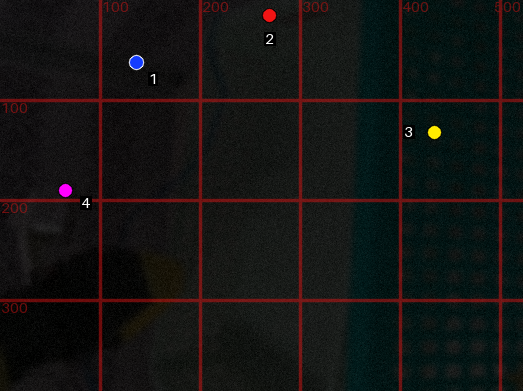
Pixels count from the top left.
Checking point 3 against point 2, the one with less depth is point 3.
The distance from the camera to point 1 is 76.2 centimeters.
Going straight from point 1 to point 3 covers 59.9 centimeters.
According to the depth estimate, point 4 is 39.0 centimeters from the camera.
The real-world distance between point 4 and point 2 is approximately 20.1 centimeters.
